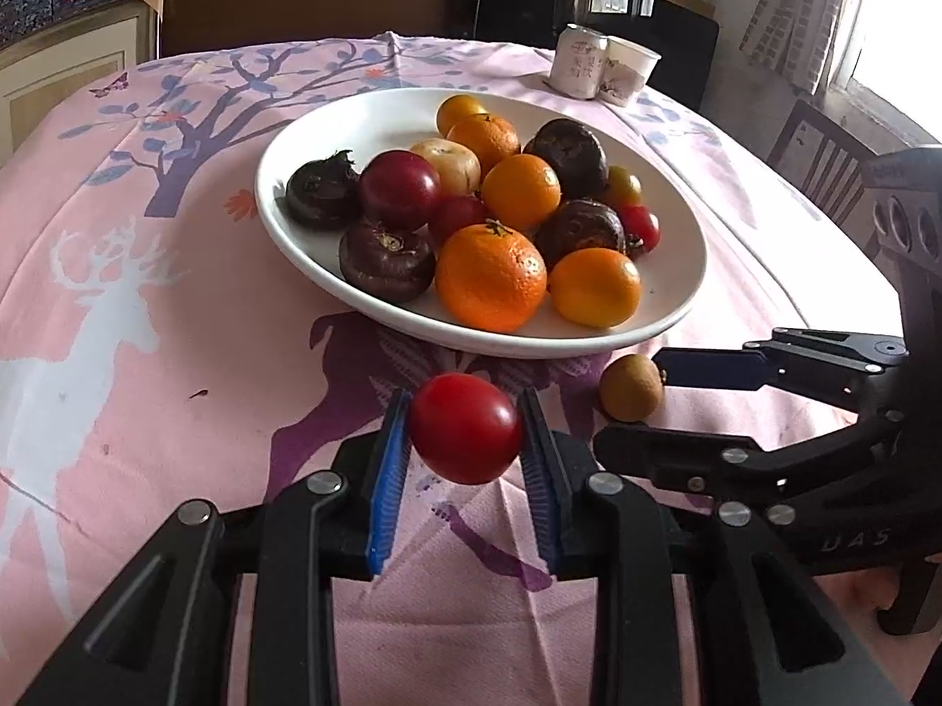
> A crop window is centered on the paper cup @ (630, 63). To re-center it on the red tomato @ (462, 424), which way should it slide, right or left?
Left
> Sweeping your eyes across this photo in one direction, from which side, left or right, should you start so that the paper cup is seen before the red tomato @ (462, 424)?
Right
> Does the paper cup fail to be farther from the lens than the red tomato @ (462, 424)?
No
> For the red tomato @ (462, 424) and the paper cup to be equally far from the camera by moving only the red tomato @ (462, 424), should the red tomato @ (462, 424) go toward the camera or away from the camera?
Away from the camera
